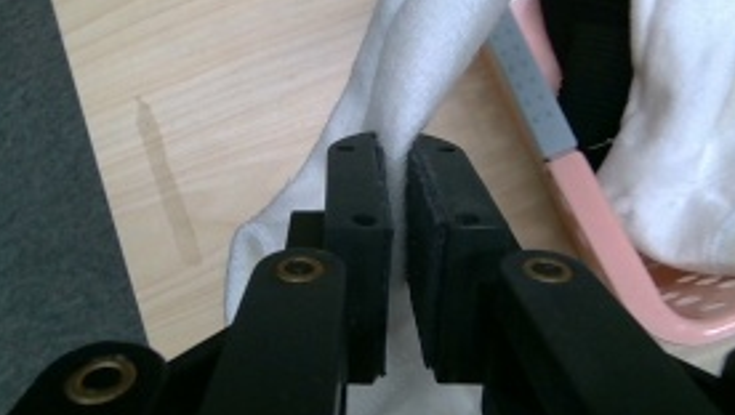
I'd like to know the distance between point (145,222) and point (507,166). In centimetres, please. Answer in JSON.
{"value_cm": 17.5}

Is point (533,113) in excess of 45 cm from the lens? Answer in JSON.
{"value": false}

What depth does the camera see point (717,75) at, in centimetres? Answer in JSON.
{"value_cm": 21.4}

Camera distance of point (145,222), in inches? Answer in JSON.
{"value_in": 11.0}

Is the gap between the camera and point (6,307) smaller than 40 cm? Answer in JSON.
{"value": false}

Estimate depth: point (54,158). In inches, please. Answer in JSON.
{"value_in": 38.7}

